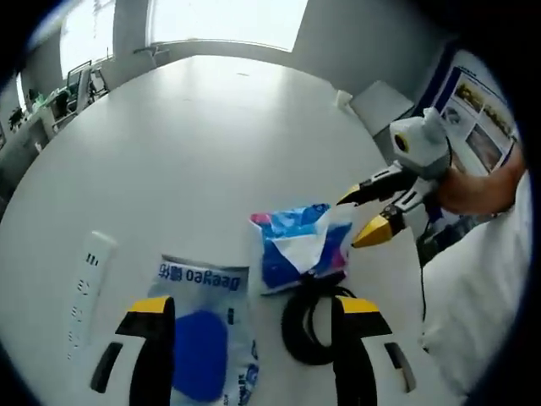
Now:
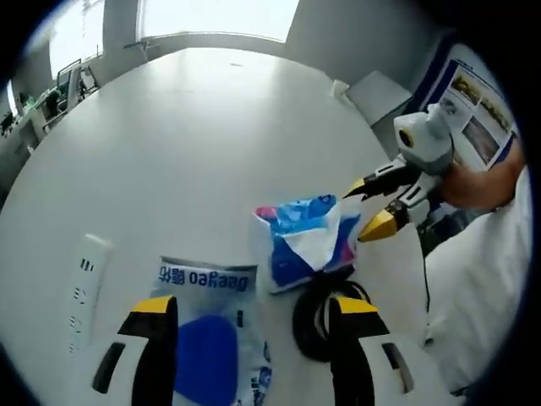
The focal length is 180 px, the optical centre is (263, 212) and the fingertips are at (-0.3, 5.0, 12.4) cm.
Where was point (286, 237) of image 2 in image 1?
[276, 241]
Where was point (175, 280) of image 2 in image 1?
[173, 277]
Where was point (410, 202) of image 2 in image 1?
[405, 207]
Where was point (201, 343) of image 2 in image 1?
[193, 337]
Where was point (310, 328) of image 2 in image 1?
[299, 330]
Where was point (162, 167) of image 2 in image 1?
[168, 172]
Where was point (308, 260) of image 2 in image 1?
[295, 264]
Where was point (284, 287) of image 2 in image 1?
[274, 289]
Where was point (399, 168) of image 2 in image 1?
[395, 173]
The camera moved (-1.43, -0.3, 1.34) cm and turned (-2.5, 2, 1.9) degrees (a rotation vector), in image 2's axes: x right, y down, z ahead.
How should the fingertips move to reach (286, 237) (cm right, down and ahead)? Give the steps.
Match in image 1: (276, 241)
Lens distortion: small
Corrected for the turn = (276, 241) rotated by (2.5, -2, -1.9) degrees = (270, 233)
Parallax in x = 270 - 286 = -16 px
Pixels from centre = 270 - 263 = 7 px
Depth = (focal length · move right - pixels from centre · move ahead) / parallax = (180 · (-1.43) - 7 · 1.34) / (-16) = (-257.4 - 9.38) / (-16) = -266.78 / (-16) = 16.7 cm
Right of the camera = (x - centre x) · depth / focal length = (286 - 263) · 16.7 / 180 = 2.1 cm
Down from the camera = (y - centre y) · depth / focal length = (237 - 212) · 16.7 / 180 = 2.3 cm
From the fingertips = (right, down, depth) - fingertips = (2.1, 2.3, 16.7) - (-0.3, 5.0, 12.4) = (2.4, -2.7, 4.3) cm
Between the fingers? no
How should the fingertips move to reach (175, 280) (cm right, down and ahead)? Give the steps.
Match in image 1: (173, 277)
Lens distortion: too large to triangulate
Depth ≈ 17.1 cm
Right of the camera ≈ -9.7 cm
Down from the camera ≈ 7.4 cm
From the fingertips = (right, down, depth) - fingertips = (-9.7, 7.4, 17.1) - (-0.3, 5.0, 12.4) = (-9.4, 2.4, 4.7) cm
Between the fingers? no
